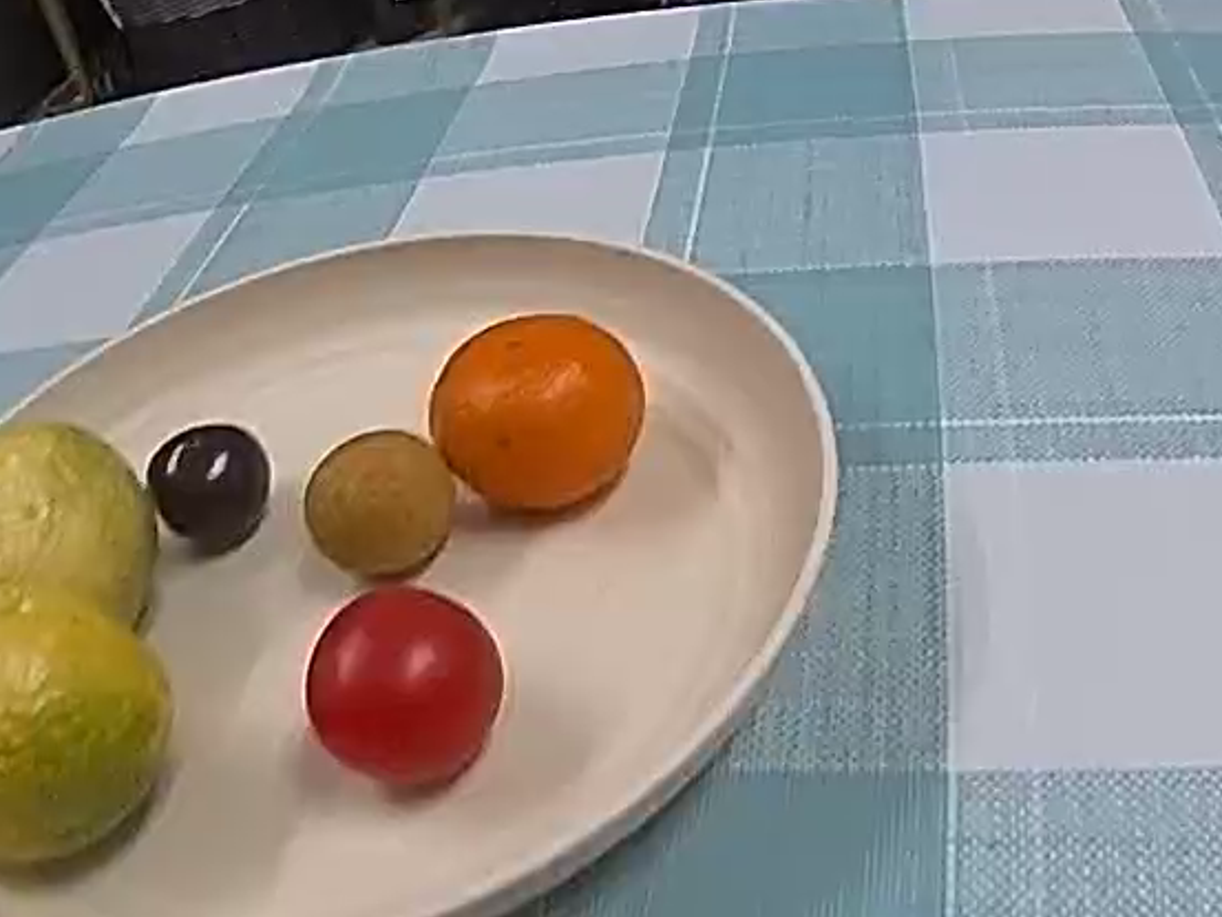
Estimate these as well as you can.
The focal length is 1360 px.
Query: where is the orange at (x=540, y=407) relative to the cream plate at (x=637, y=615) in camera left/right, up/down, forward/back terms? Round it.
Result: Left by 2 centimeters, up by 4 centimeters and forward by 1 centimeter
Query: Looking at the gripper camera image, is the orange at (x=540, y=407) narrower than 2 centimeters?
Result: No
